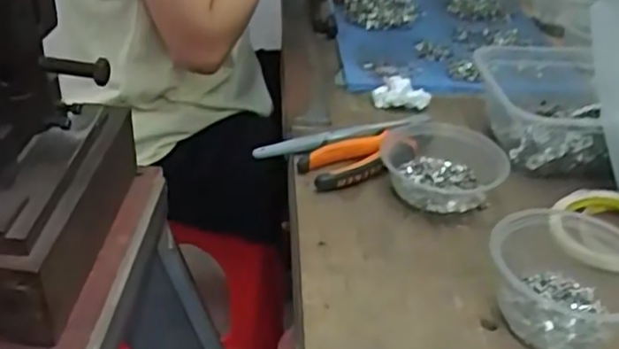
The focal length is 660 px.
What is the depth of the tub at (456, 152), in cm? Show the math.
Opposite edges: (383, 164), (510, 164)
Real size ≈ 12.0 cm
Size in pixels = 510 − 383 = 127 px
Distance = focal length × real size ÷ size in pixels = 660 × 12.0 ÷ 127 = 62.4 cm
